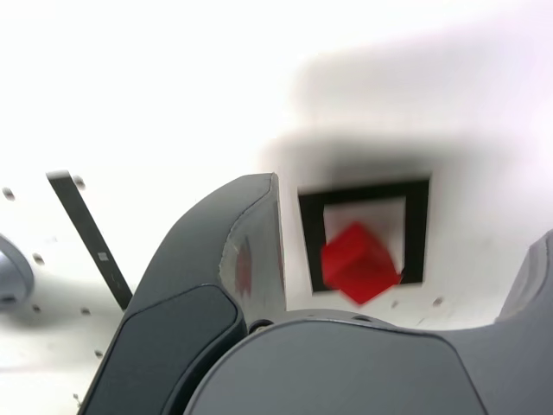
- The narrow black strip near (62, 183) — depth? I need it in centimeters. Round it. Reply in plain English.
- From the lens, the narrow black strip near (62, 183) is about 26 cm away.
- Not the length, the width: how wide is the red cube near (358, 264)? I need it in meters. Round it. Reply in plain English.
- In reality, the red cube near (358, 264) is 0.05 m wide.
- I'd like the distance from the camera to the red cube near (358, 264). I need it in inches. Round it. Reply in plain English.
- The red cube near (358, 264) appears at a camera distance of 9 in.
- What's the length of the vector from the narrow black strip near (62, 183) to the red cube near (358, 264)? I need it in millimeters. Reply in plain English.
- Measured in 3D, the distance from the narrow black strip near (62, 183) to the red cube near (358, 264) is 234 mm.
